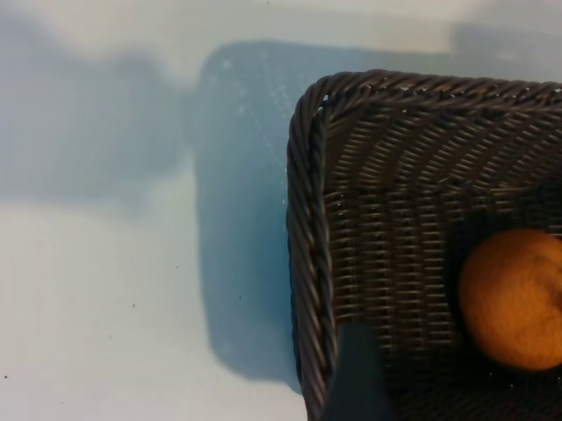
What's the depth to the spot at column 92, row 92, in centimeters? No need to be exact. 28 cm
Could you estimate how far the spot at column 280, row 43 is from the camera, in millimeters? 336 mm
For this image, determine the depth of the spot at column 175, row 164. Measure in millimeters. 294 mm
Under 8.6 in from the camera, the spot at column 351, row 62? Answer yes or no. no
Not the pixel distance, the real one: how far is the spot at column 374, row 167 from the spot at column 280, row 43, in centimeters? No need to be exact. 12 cm
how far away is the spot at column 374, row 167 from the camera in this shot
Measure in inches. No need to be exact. 12 in
